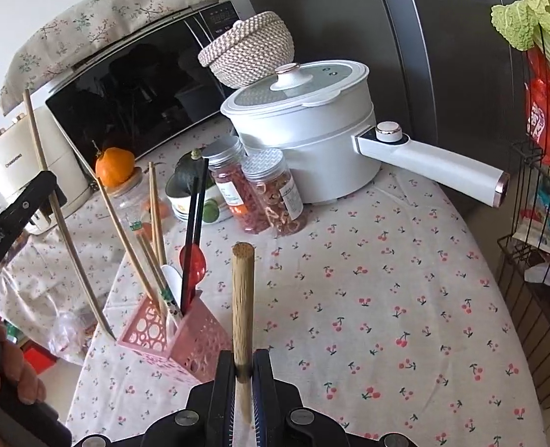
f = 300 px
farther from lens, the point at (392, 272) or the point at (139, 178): The point at (139, 178).
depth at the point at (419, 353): 0.256 m.
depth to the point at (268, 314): 0.353 m.
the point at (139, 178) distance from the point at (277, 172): 0.289 m.
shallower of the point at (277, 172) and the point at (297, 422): The point at (297, 422).
